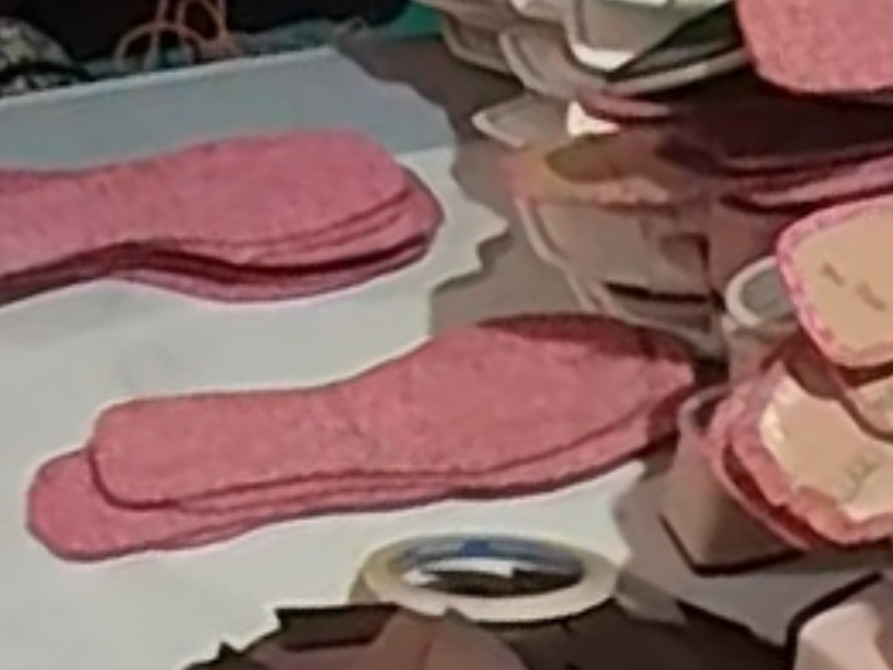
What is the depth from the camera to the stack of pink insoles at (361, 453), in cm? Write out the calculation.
Edges: (29, 486), (697, 378)
Real size across the view: about 29.4 cm
Size in the image = sqrt((697 - 29)^2 + (486 - 378)^2) = 677 px
Focal length: about 2010 px
Depth = focal length * real size / size in the image = 2010 * 29.4 / 677 = 87.3 cm
